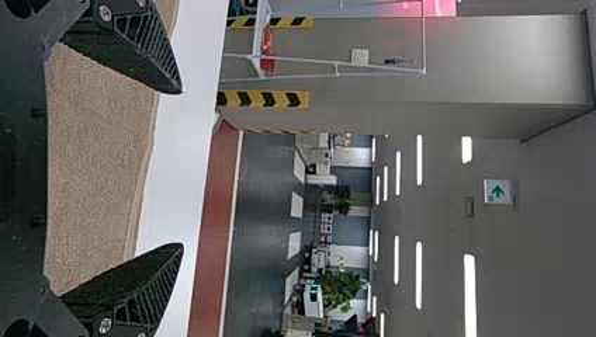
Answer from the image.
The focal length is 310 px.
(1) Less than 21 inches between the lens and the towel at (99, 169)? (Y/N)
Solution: Y.
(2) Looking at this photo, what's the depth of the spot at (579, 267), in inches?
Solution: Around 80.4 inches.
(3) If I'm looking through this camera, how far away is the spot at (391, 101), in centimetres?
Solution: 215.6 centimetres, roughly.
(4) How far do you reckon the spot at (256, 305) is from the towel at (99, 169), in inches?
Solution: approx 172.4 inches
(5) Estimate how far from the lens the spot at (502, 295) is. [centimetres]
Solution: Depth: 294.6 centimetres.
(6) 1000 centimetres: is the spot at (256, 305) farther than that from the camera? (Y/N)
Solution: N.
